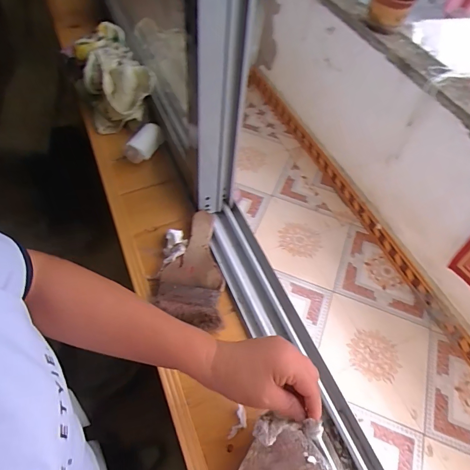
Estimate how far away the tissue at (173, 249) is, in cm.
56.3
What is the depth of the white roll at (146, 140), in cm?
69.9
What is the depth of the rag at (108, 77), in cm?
78.8
